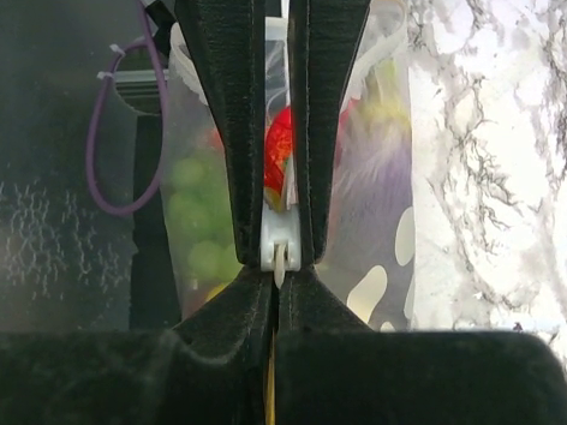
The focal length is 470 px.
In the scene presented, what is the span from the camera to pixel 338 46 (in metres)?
0.09

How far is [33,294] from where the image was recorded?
0.46m

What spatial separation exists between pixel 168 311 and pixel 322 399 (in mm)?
441

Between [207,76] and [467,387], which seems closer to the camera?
[467,387]

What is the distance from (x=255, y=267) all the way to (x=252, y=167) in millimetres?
29

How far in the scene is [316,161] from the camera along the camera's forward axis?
0.318 feet

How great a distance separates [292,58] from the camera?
88 mm

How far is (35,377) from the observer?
0.03 m

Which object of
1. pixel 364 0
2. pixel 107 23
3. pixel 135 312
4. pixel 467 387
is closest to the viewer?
pixel 467 387

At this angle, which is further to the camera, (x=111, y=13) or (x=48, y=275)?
(x=111, y=13)

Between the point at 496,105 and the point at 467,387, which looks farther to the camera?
the point at 496,105

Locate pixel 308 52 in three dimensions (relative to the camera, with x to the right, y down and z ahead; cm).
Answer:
(0.5, -3.0, 8.6)

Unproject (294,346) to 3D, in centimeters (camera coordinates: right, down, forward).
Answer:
(0.1, 0.9, 3.3)

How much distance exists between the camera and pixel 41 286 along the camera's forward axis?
0.46m

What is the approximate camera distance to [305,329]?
0.08 meters

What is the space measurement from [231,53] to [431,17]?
0.52 metres

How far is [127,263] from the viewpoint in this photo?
463 millimetres

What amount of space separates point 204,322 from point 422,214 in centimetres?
41.5

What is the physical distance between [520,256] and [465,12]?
286mm

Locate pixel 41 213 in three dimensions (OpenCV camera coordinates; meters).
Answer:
(-0.240, 0.000, 0.476)

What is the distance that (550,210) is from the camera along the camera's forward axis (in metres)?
0.47

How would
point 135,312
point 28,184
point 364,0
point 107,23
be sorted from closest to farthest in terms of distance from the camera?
1. point 364,0
2. point 135,312
3. point 28,184
4. point 107,23

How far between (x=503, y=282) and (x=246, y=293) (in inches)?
16.57
